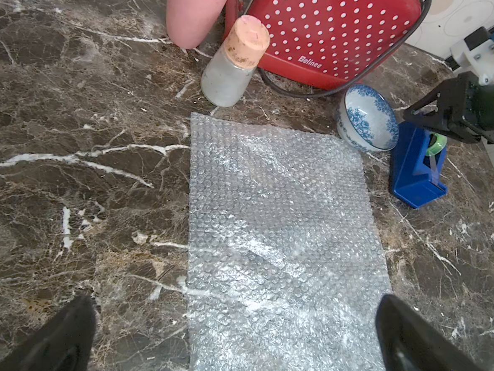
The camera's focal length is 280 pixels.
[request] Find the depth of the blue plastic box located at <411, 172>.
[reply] 475 millimeters
